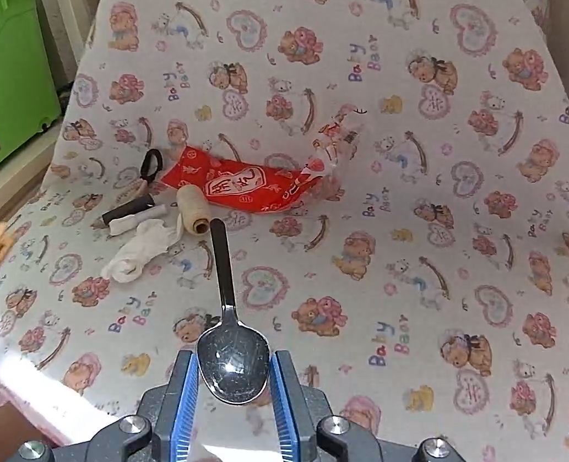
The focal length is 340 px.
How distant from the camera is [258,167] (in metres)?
0.309

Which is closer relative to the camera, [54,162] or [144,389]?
[144,389]

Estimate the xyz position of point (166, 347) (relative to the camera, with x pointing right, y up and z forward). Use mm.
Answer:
(-71, -70, 187)

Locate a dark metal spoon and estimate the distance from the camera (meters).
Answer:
(231,360), 0.121 meters

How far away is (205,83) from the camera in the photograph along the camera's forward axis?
278 millimetres

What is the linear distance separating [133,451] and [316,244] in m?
0.203

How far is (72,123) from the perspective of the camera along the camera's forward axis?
0.281 metres

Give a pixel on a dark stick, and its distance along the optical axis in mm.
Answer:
(129, 208), 274 mm

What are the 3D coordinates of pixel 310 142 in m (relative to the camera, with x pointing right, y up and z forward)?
(0.024, 0.076, 0.283)

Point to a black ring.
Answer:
(152, 162)

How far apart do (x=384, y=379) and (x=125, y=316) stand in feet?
0.558

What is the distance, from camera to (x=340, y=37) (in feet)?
0.712

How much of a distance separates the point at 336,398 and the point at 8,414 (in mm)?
530

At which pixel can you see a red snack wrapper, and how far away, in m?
[239, 184], 0.299 m

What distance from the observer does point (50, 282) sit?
0.747 ft

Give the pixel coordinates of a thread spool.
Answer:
[191, 211]

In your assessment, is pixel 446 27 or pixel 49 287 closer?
pixel 446 27

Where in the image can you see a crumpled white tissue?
[137, 255]

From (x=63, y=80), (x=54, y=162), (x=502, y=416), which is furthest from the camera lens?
(x=63, y=80)

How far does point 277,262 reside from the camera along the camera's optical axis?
23.8 cm

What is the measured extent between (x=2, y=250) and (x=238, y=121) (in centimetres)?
21.9

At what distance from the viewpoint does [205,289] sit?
22.1 centimetres

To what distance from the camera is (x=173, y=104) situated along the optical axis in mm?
297
